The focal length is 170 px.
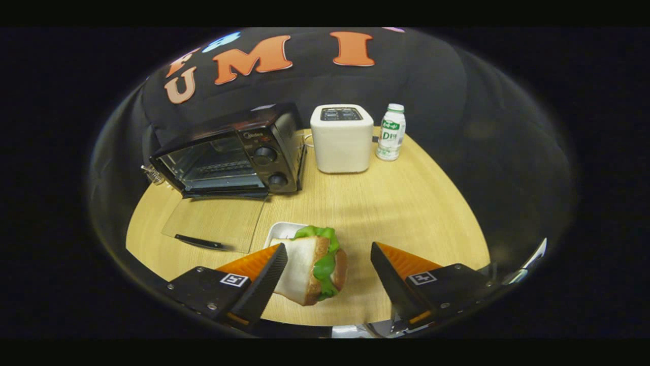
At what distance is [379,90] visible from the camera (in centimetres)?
53.8

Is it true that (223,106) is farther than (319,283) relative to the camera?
Yes

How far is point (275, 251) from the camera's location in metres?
0.122

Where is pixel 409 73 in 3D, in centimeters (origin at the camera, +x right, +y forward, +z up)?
(32.8, 45.7, 54.5)

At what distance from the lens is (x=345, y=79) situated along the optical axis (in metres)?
0.500

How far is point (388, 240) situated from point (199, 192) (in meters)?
0.445

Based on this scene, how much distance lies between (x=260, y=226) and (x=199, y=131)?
265 millimetres

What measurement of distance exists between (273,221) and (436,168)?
0.423 m

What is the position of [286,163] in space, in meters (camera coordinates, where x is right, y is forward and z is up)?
(-0.068, 0.256, 0.048)

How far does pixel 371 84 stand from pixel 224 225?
2.367 feet

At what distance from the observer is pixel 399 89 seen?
52.5 centimetres

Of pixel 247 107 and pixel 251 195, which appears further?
pixel 247 107

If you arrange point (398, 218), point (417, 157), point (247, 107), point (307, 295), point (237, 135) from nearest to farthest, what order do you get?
point (307, 295) < point (237, 135) < point (398, 218) < point (417, 157) < point (247, 107)

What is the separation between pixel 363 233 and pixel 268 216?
0.598ft

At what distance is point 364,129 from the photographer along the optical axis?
28.0cm

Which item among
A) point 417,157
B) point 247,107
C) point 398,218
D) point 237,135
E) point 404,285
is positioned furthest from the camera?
point 247,107

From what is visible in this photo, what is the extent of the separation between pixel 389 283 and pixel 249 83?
2.547 ft

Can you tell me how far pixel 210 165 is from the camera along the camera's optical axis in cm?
40.3

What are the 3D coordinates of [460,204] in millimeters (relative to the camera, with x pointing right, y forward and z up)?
(304, 297, -39)

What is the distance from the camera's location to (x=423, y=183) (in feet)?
1.129

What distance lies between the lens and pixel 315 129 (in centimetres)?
28.6

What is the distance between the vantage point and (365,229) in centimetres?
28.2

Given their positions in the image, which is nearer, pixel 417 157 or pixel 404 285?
pixel 404 285
